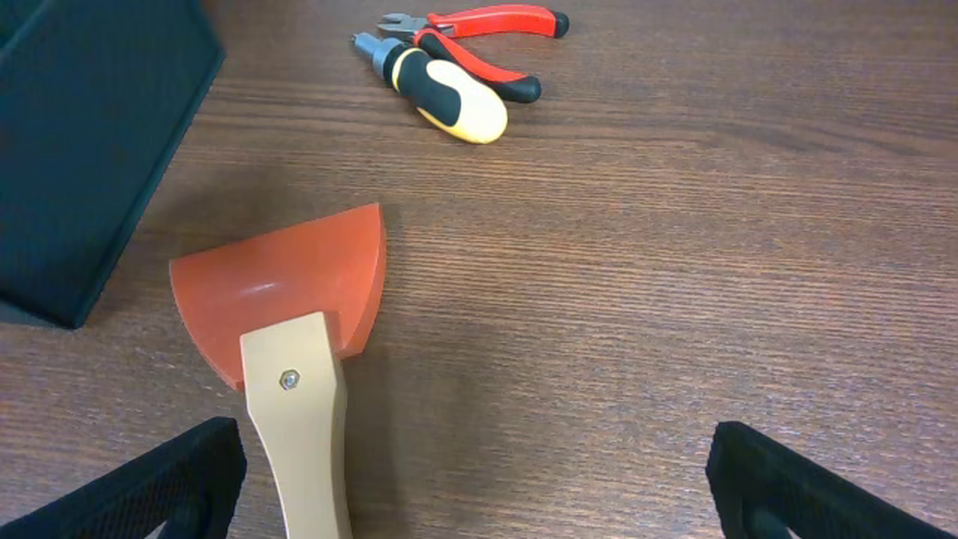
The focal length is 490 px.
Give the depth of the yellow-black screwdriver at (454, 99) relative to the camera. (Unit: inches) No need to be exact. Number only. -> 9
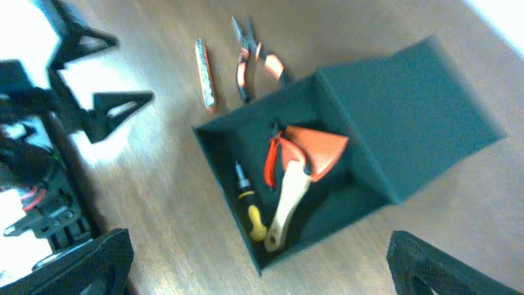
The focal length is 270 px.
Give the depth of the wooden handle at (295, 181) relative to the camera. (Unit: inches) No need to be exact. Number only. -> 15
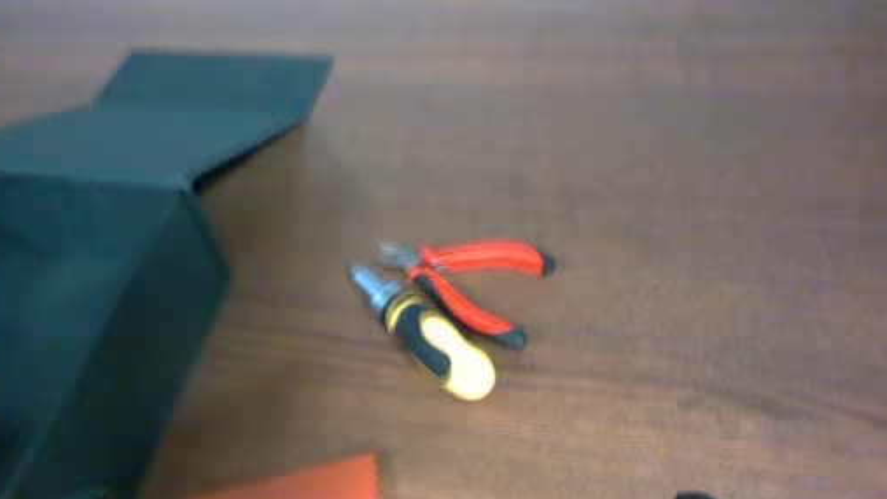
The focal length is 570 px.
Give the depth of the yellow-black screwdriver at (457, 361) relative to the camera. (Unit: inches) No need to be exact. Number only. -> 12
